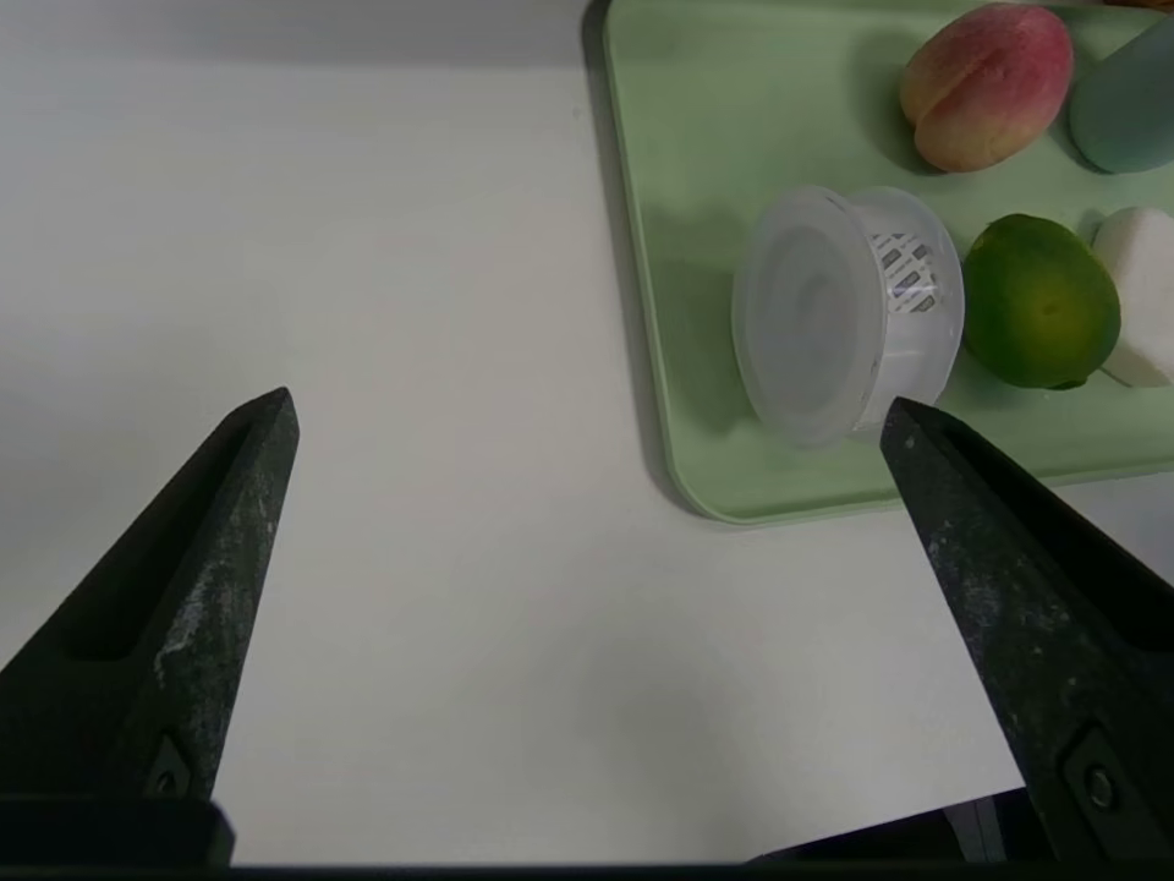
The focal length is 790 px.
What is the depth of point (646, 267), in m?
0.352
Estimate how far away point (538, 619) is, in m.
0.329
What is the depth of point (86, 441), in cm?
29.7
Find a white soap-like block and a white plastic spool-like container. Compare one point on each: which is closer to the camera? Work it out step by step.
White soap-like block: pixel (1161, 261), depth ≈ 41.2 cm
White plastic spool-like container: pixel (851, 271), depth ≈ 28.4 cm
Comparison: 28.4 < 41.2
Closer to the camera: white plastic spool-like container
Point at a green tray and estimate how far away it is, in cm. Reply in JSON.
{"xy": [753, 81], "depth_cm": 39.8}
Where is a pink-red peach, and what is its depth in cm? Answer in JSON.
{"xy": [987, 77], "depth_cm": 35.6}
